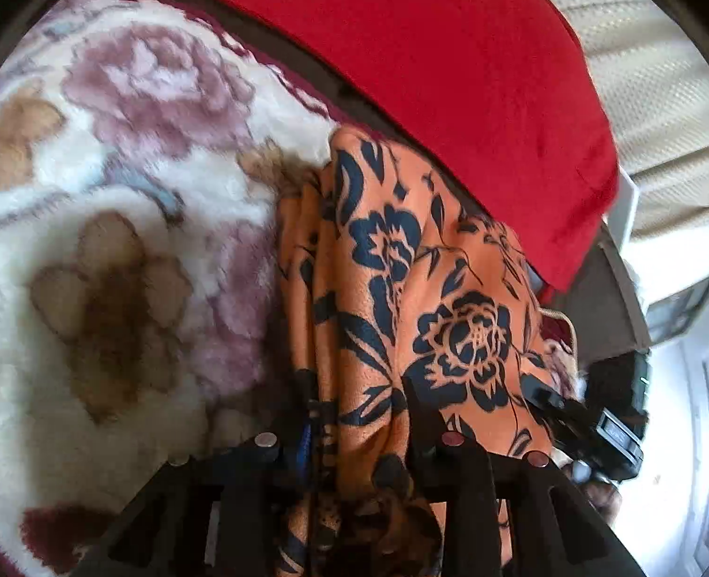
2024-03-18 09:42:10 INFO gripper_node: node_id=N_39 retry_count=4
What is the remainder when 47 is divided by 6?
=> The remainder is 5, because 6 multiplied by 7 equals 42.
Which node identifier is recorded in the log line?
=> N_39
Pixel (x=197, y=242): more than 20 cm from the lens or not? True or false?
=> False
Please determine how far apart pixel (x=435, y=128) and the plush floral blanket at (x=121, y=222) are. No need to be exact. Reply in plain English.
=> The distance from pixel (x=435, y=128) to the plush floral blanket at (x=121, y=222) is 35 cm.
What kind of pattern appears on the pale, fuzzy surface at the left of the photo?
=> It bears a pattern of large flowers in muted purple and brown tones.
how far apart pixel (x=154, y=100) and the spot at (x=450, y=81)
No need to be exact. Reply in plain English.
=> Taking depth into account, pixel (x=154, y=100) and the spot at (x=450, y=81) are 34 cm apart.
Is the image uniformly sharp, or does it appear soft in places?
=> The image appears somewhat soft, with noticeable blur in places.
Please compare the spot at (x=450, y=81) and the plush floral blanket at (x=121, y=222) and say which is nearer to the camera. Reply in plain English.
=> Between the spot at (x=450, y=81) and the plush floral blanket at (x=121, y=222), the lens is nearest to the plush floral blanket.
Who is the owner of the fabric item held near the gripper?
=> The photo cannot show that.
